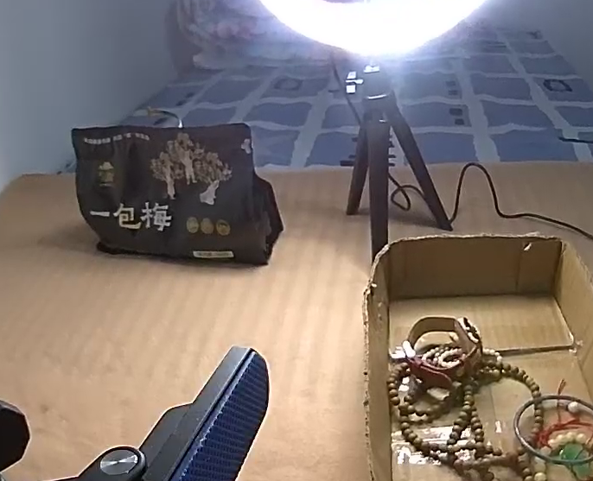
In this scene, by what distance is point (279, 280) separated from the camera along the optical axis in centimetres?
53.3

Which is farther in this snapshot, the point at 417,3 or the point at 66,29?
the point at 66,29

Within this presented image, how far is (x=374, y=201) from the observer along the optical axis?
1.678 feet

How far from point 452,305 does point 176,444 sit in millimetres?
397

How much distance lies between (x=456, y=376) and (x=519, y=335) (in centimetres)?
8.2

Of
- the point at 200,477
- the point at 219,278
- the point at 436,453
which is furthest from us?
the point at 219,278

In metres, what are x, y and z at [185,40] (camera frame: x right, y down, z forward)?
(-0.302, -0.491, 1.265)

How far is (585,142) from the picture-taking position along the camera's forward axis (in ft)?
2.429

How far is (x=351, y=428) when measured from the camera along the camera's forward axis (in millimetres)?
370

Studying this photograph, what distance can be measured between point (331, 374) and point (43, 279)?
0.375 meters

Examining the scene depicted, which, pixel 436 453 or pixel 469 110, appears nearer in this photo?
pixel 436 453

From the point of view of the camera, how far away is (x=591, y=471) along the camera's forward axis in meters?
0.283

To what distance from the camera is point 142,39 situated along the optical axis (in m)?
1.141

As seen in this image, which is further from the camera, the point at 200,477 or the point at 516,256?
the point at 516,256

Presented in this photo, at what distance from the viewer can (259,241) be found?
0.545 metres

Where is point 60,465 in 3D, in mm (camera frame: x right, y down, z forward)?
(-199, 176, 370)

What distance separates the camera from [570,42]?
4.893 ft

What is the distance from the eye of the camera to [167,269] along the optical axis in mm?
572

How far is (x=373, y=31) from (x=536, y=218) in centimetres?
28.8

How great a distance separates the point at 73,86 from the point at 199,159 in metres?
0.555

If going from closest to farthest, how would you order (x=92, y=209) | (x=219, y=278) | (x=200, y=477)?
(x=200, y=477) → (x=219, y=278) → (x=92, y=209)

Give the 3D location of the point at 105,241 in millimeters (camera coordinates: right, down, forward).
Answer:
(-233, 3, 615)

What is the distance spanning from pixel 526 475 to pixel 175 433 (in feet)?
0.940
